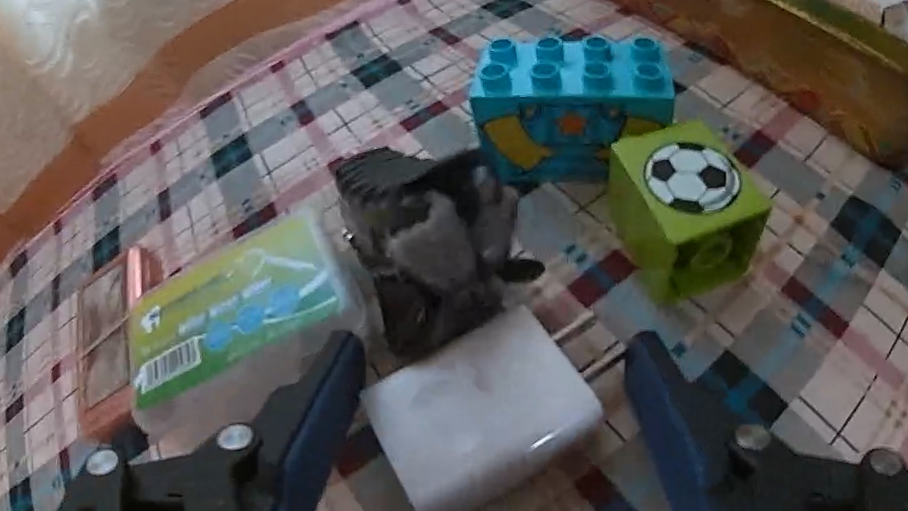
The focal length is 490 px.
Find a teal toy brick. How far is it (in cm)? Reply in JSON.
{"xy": [553, 102], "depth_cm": 14.5}
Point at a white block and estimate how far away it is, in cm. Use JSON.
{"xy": [477, 417], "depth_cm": 10.1}
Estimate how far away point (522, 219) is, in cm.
16.3
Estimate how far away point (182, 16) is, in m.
0.248
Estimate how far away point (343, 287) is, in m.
0.124
